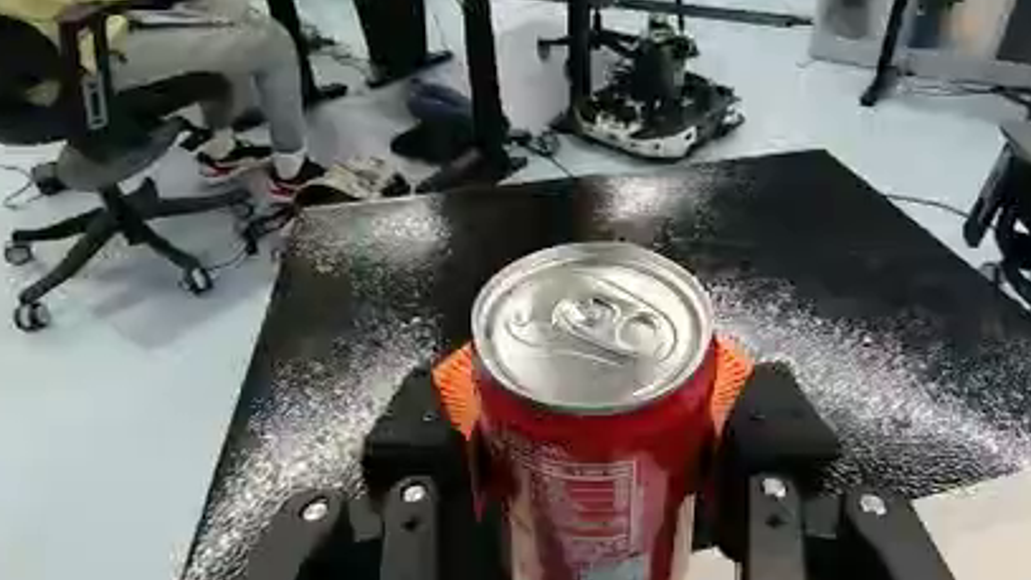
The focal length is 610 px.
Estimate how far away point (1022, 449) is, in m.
0.29
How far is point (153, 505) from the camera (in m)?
1.15
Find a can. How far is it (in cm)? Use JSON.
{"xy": [591, 333], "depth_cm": 13.3}
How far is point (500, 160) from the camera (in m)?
2.26
